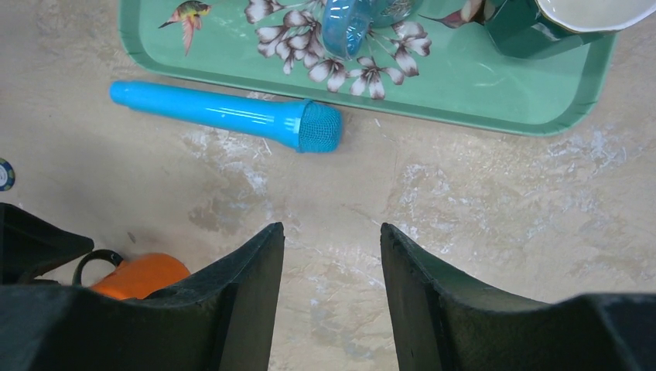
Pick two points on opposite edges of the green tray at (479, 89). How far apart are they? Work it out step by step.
Physical size ≈ 44.7 cm
Edges: (119, 29), (600, 89)
Size in the image = √((600 − 119)² + (89 − 29)²) = 485 px
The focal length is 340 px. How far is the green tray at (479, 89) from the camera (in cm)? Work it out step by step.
Depth = focal length × physical size / size in the image = 340 × 44.7 / 485 = 31.3 cm
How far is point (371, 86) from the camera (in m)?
0.32
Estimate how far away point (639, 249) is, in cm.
31.0
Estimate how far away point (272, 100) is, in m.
0.34
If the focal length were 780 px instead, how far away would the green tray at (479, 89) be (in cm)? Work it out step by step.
Depth = focal length × physical size / size in the image = 780 × 44.7 / 485 = 71.9 cm
